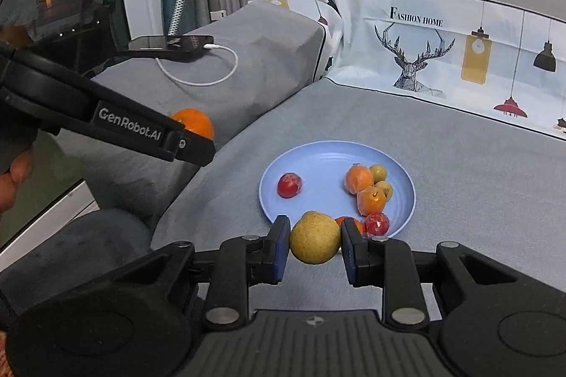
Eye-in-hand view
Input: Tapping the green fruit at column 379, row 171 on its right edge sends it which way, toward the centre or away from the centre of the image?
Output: toward the centre
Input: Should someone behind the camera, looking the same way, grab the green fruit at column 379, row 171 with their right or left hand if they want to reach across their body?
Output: left
